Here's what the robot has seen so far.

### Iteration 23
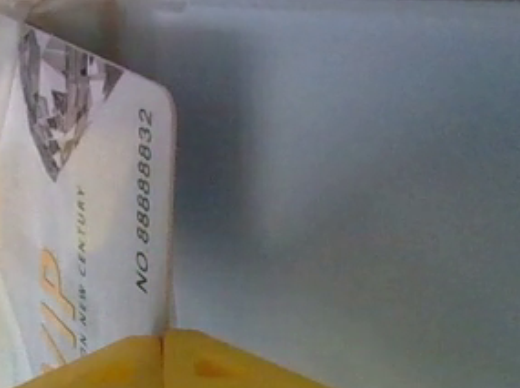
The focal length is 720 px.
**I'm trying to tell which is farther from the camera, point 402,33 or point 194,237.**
Point 194,237

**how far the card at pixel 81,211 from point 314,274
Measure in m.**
0.034 m

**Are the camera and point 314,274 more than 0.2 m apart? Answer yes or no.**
No


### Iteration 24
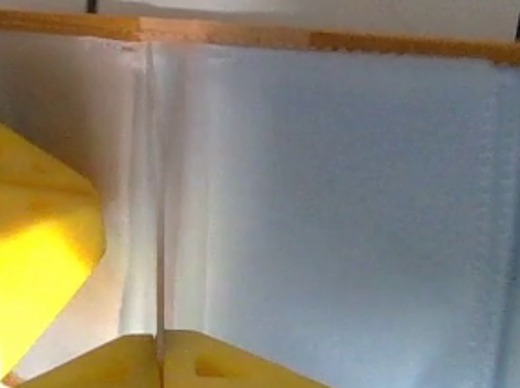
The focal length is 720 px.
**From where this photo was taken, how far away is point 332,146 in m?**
0.132 m

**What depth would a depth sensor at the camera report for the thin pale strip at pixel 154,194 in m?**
0.157 m

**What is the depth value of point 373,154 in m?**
0.128 m


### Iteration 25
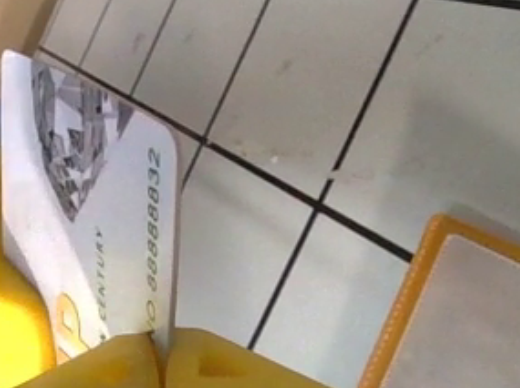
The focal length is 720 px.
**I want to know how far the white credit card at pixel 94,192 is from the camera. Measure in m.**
0.096 m

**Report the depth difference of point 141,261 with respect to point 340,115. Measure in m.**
-0.233 m

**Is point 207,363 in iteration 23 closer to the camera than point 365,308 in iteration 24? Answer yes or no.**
Yes

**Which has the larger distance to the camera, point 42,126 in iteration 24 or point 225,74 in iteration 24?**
Point 42,126 in iteration 24


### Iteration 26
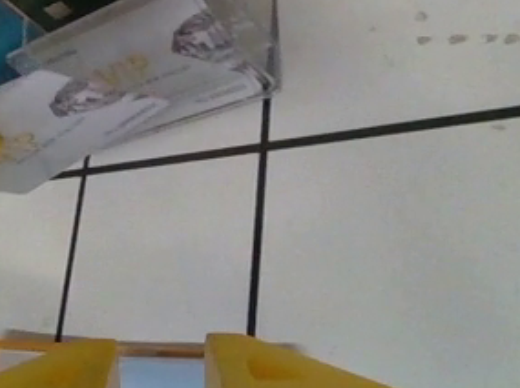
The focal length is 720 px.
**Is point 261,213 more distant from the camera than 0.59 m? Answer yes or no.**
No

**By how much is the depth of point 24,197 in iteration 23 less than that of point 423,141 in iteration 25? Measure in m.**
0.168 m

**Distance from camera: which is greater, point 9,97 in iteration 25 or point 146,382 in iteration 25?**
Point 9,97 in iteration 25

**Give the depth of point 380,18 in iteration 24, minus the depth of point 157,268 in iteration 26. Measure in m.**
-0.166 m

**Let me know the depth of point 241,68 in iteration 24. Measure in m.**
0.140 m

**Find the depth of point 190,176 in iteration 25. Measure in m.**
0.392 m

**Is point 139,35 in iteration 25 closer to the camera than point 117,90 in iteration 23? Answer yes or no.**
No

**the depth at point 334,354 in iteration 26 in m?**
0.246 m

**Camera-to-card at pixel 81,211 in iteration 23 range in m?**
0.104 m

